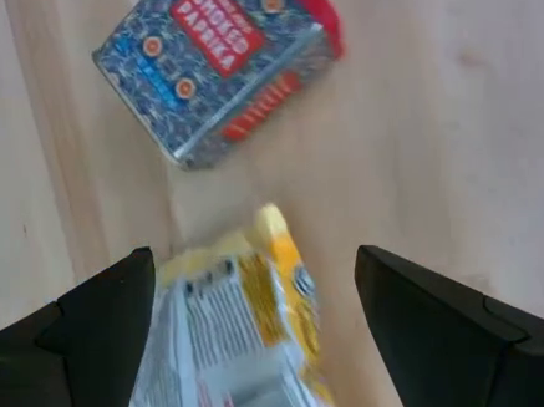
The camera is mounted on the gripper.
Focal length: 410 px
**Is the packet at (x=227, y=372) on the gripper's line, within 3.8 cm?
1: Yes
2: No**
2

**Which gripper-frame move puts the fingers right at the smoked paprika tin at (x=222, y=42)?
1: left by 1.2 cm, up by 5.7 cm and forward by 6.4 cm
2: left by 1.2 cm, down by 5.7 cm and forward by 6.4 cm**
1

**Distance from the jaw tips to the packet at (x=227, y=372) along the approach axis (centimetres)?**
2.2 cm.

